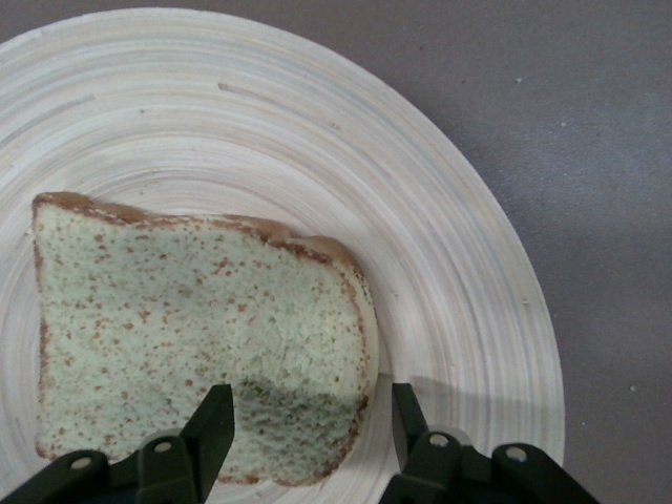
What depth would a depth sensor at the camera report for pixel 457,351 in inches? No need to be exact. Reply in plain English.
It's roughly 6 inches from the lens.

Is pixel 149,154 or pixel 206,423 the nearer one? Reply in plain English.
Pixel 206,423 is closer to the camera.

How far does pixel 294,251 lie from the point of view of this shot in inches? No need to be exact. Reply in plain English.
Around 6 inches.

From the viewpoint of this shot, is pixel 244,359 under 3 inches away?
nope

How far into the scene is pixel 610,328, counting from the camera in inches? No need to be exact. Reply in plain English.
It's roughly 7 inches from the lens.

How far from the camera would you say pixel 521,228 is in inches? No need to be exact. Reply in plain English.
7 inches from the camera.

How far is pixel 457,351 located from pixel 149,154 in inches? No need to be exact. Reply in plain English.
Estimated: 6 inches.

